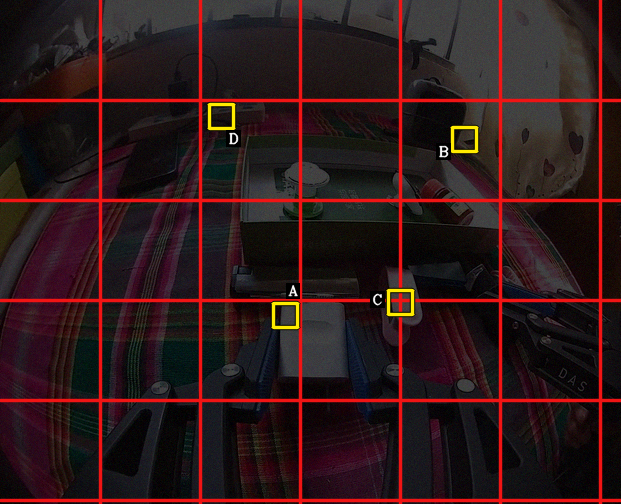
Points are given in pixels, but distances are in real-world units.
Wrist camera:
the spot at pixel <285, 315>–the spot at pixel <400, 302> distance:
6.2 cm
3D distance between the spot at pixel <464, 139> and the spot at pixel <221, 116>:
61.2 cm
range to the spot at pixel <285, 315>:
11.5 cm
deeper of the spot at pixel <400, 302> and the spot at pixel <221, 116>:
The spot at pixel <221, 116>
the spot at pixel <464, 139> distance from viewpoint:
49.9 cm
